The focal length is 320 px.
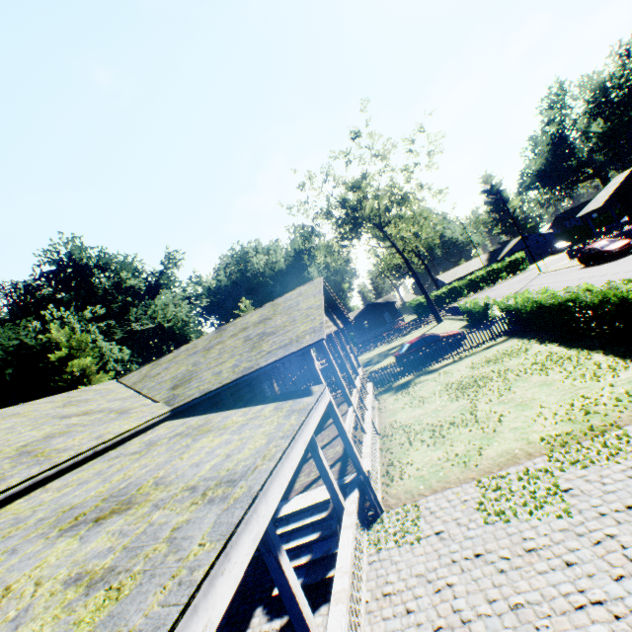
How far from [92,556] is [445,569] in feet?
18.1

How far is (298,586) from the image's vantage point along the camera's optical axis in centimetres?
404

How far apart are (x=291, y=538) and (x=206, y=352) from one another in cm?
646

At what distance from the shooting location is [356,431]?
31.2ft

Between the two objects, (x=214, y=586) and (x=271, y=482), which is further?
(x=271, y=482)

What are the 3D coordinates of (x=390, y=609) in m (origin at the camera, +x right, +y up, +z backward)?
(1.22, -4.82, -5.18)

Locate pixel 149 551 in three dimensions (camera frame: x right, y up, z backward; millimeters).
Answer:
(-1280, -1812, -2432)

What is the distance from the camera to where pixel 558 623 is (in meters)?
3.98

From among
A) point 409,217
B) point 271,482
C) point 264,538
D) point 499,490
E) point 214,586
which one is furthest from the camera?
point 409,217

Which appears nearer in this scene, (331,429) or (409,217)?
(331,429)

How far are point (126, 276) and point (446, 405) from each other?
142ft

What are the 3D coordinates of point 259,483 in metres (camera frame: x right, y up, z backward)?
(-0.56, -1.66, -3.13)

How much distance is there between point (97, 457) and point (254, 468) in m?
4.18

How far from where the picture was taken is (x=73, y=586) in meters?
2.24

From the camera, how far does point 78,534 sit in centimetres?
300

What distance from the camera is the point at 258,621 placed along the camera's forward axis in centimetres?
620

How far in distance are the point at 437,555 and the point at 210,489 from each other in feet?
16.1

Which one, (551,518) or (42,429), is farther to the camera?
(42,429)

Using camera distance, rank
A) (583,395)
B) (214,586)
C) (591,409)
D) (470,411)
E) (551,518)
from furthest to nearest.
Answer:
(470,411)
(583,395)
(591,409)
(551,518)
(214,586)

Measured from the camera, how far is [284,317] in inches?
404

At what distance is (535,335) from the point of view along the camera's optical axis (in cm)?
1595

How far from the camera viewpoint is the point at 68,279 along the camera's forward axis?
41188mm

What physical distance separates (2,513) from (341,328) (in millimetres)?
14827
